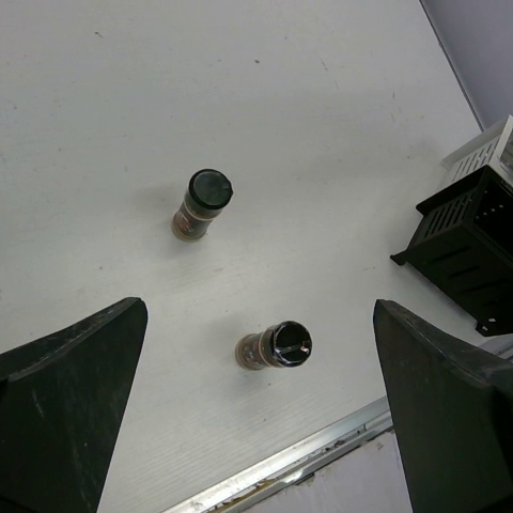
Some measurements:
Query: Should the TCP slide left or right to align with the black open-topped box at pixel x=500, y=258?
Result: right
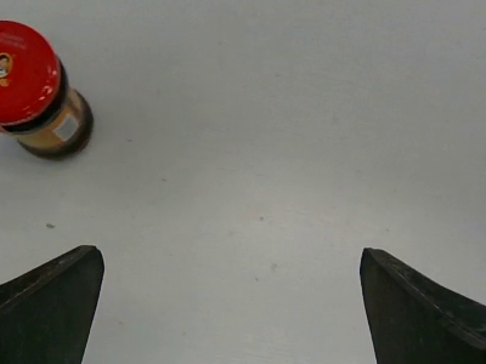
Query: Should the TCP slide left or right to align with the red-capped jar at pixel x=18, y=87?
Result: left
